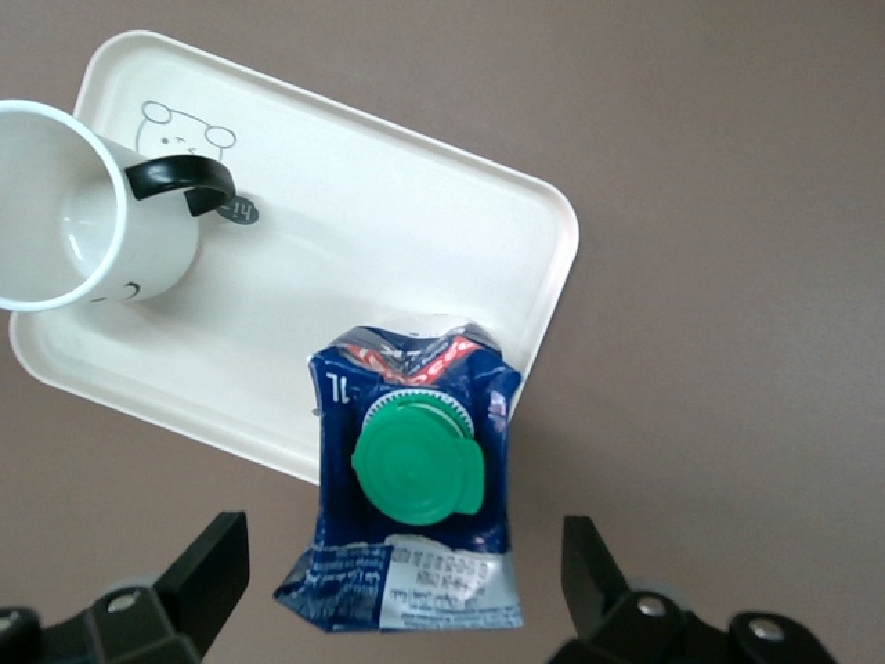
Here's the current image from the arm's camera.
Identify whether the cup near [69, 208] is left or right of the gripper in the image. left
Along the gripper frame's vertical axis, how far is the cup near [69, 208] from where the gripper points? 11.7 cm up
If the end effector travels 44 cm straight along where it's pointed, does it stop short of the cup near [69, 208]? no
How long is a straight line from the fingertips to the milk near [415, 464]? 4.2 cm
